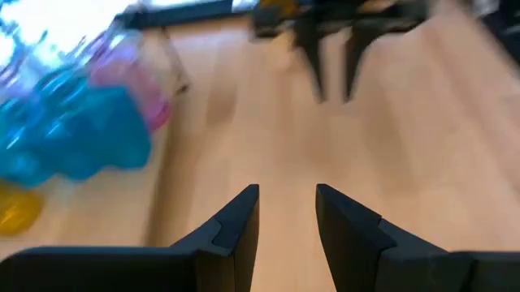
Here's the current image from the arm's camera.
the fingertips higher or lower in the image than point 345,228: higher
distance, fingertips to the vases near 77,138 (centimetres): 25
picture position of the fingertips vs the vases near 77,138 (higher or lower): lower
